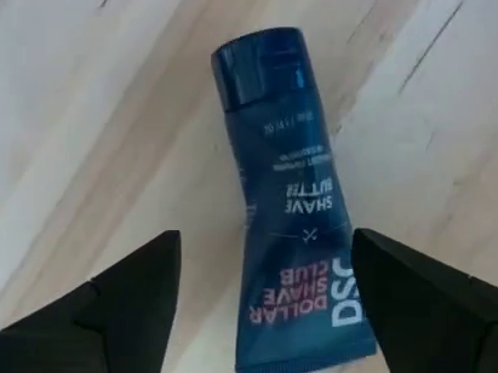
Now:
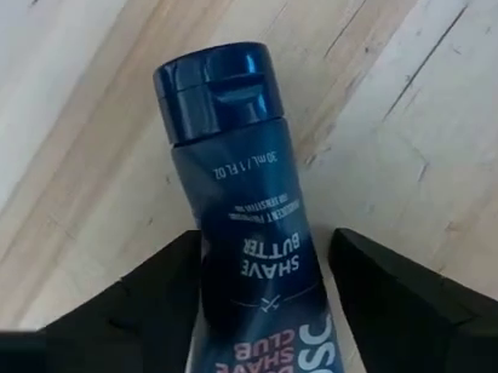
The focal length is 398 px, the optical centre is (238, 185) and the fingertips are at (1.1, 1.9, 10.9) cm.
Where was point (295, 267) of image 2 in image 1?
[329, 205]
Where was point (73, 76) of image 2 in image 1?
[135, 64]
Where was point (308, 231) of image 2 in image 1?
[337, 182]
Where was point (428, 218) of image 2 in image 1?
[435, 174]
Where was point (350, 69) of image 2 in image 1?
[368, 53]
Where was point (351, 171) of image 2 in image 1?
[371, 137]
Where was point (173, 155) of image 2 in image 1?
[226, 120]
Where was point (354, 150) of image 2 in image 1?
[373, 120]
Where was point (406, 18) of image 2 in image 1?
[413, 12]
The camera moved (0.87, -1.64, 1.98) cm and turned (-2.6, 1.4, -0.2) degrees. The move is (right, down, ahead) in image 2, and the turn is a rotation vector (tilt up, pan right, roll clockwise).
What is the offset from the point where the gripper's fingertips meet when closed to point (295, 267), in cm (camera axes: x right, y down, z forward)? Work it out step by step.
Same point in image 1: (329, 205)
Lens distortion: small
With the camera's turn undone = (329, 205) rotated by (2.6, -1.4, 0.2) degrees = (319, 187)
Shift in y = 187 - 267 = -80 px
Pixels from centre = 187 - 185 = 2 px
Depth = (focal length * move down - pixels from centre * move ahead) / shift = (398 * (-1.64) - 2 * 1.98) / (-80) = (-652.72 - 3.96) / (-80) = -656.68 / (-80) = 8.2 cm
Right of the camera = (x - centre x) * depth / focal length = (295 - 238) * 8.2 / 398 = 1.2 cm
Down from the camera = (y - centre y) * depth / focal length = (267 - 185) * 8.2 / 398 = 1.7 cm
Offset = (right, down, depth) - fingertips = (1.2, 1.7, 8.2) - (1.1, 1.9, 10.9) = (0.1, -0.2, -2.7) cm
Would the fingertips close on that exact spot? maybe
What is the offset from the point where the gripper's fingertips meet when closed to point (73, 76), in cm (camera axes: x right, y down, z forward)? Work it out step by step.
Same point in image 1: (135, 64)
Lens distortion: small
With the camera's turn undone = (135, 64) rotated by (2.6, -1.4, 0.2) degrees = (123, 43)
Shift in x = 123 - 73 = 50 px
Pixels from centre = 123 - 238 = -115 px
Depth = (focal length * move right - pixels from centre * move ahead) / shift = (398 * 0.87 - (-115) * 1.98) / 50 = (346.26 - (-227.7)) / 50 = 573.96 / 50 = 11.5 cm
Right of the camera = (x - centre x) * depth / focal length = (73 - 238) * 11.5 / 398 = -4.8 cm
Down from the camera = (y - centre y) * depth / focal length = (76 - 185) * 11.5 / 398 = -3.1 cm
Offset = (right, down, depth) - fingertips = (-4.8, -3.1, 11.5) - (1.1, 1.9, 10.9) = (-5.9, -5.0, 0.6) cm
Would the fingertips close on that exact spot? no
